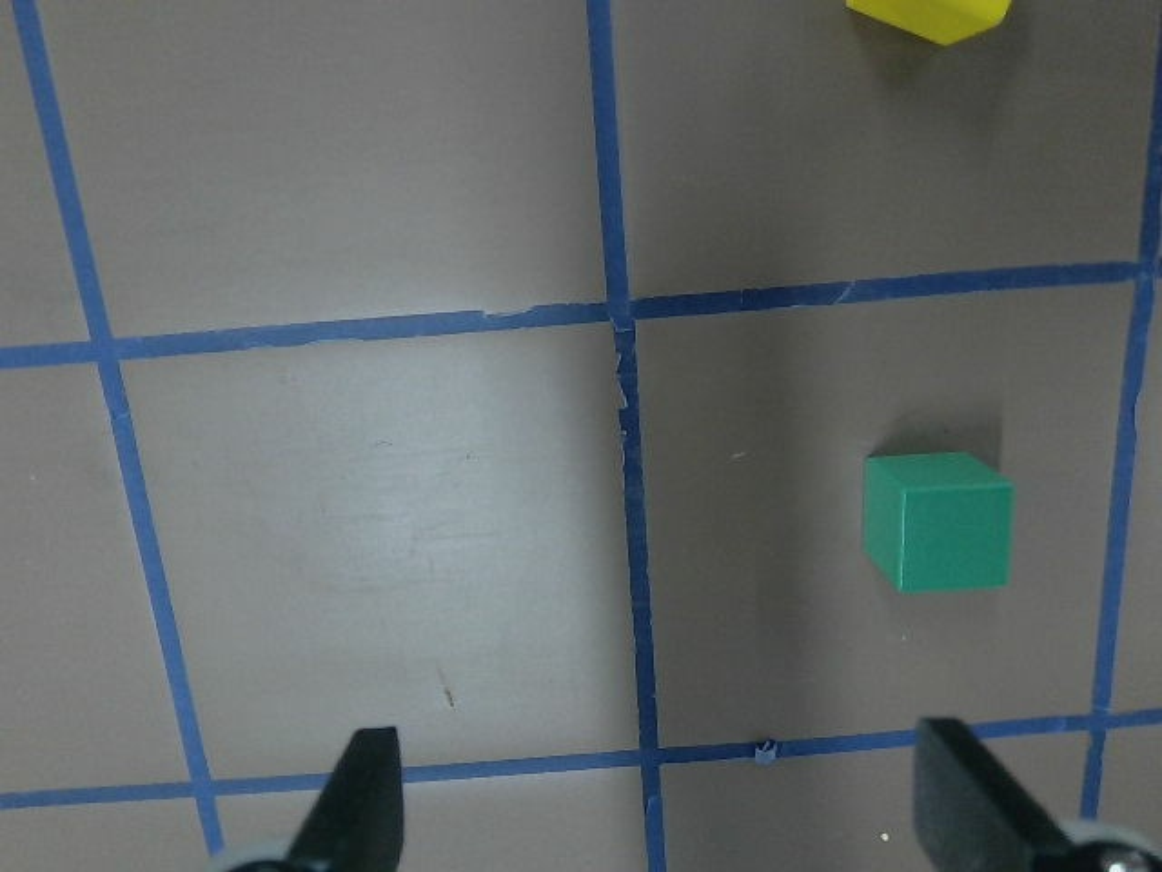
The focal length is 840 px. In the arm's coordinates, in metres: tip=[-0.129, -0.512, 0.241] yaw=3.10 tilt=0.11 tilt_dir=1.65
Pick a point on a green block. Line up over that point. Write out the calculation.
Green block: pixel (937, 509)
Going straight down, the gripper lands at: (607, 443)
Offset right in the image ≈ 0.139 m
Offset up in the image ≈ -0.021 m
Image right, in the arm's axes = (cos(yaw), sin(yaw)) = (cos(3.10), sin(3.10)) = (-0.999, 0.042)
Image up, in the arm's axes = (-sin(yaw), cos(yaw)) = (-0.042, -0.999)
Move = offset right × image right + offset up × image up = 0.139 × (-0.999, 0.042) + (-0.021) × (-0.042, -0.999) = (-0.138, 0.027) m
Goal = tip + move = (-0.129, -0.512) + (-0.138, 0.027) = (-0.267, -0.485) m
Length of the move = √((-0.138)² + 0.027²) = 0.141 m
Lined up before moving (within 0.02 m)? 0.141 ≥ 0.02, so no
